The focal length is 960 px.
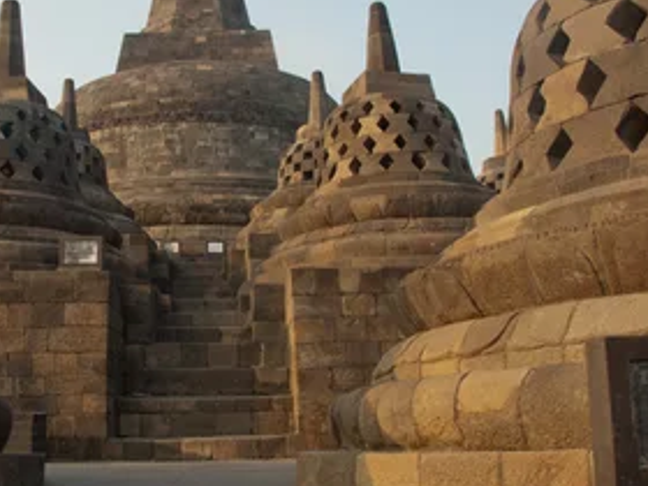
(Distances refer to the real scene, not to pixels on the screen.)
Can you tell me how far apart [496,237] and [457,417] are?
107cm

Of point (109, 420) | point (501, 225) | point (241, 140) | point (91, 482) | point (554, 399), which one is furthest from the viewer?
point (241, 140)

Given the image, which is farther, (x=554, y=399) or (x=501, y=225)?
(x=501, y=225)

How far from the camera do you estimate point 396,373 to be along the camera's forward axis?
5262 millimetres

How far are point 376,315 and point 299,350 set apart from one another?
0.94m

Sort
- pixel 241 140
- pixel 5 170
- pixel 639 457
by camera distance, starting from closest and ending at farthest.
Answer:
pixel 639 457 → pixel 5 170 → pixel 241 140

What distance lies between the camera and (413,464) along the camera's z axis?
4339 millimetres

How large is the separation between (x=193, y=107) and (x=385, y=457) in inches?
933

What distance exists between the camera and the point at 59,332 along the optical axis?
10.6 metres

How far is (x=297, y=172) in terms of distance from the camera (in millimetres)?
19088

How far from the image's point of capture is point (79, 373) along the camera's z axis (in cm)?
1049

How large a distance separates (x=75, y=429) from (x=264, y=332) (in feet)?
8.66

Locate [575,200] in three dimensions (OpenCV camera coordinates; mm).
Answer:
(1128, -199, 4555)

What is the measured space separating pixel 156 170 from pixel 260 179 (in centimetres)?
294

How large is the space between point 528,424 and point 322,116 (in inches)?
755

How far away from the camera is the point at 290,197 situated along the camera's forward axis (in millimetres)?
18340

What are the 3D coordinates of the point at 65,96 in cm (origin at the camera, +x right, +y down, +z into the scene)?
(-627, -358, 2283)

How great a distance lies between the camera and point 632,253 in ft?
13.2

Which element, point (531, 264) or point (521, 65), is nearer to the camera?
point (531, 264)

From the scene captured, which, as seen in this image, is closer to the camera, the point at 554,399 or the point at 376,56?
the point at 554,399

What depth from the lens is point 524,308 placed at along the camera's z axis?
4522 mm

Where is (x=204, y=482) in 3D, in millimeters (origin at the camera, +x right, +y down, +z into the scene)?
(-798, 1592, 6435)

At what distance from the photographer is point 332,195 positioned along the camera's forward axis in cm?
1364
